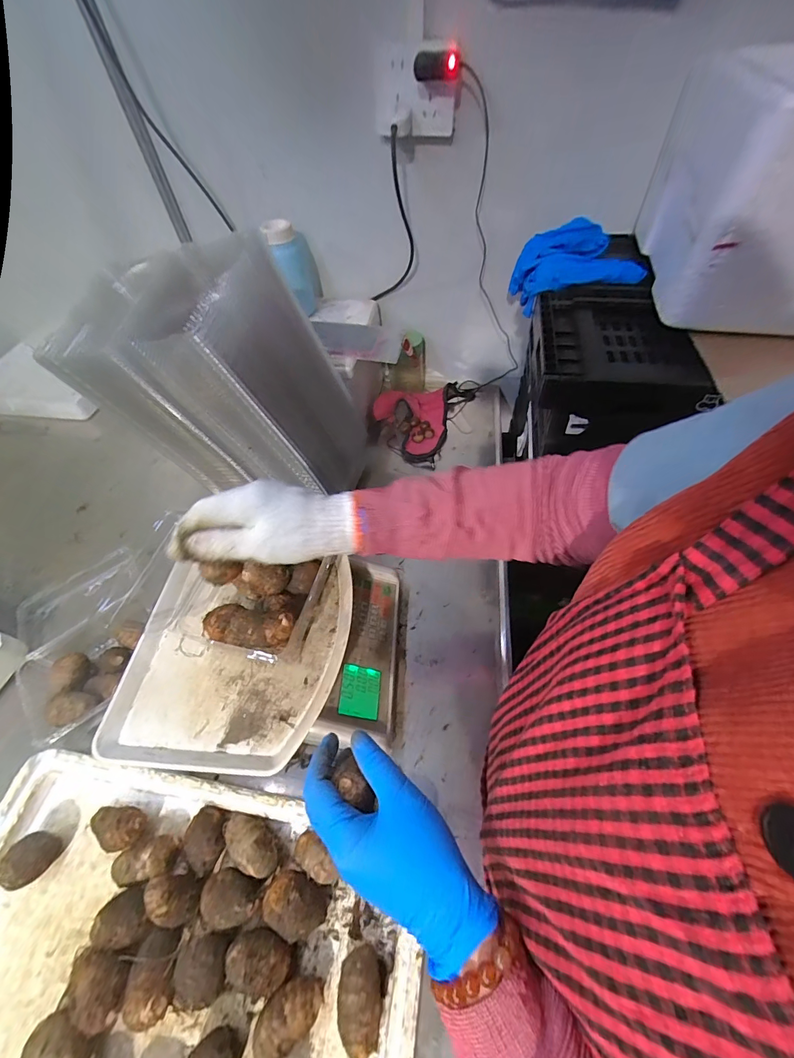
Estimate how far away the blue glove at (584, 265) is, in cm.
61.3
